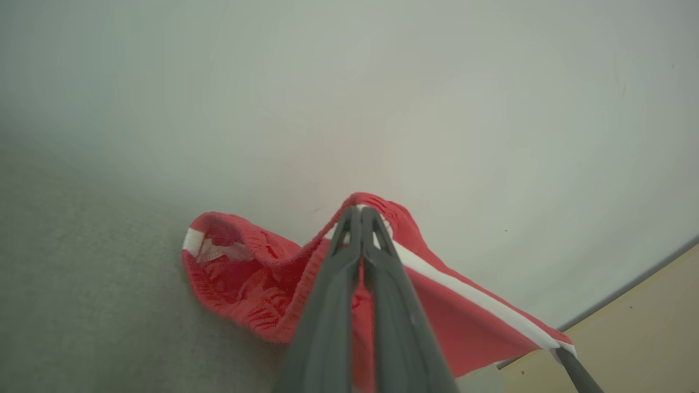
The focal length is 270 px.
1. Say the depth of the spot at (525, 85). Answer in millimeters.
386
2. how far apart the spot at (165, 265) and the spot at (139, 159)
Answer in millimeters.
216
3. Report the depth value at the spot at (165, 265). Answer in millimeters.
165
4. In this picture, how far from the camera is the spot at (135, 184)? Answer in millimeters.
321
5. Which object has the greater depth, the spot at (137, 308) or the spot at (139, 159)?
spot at (139, 159)
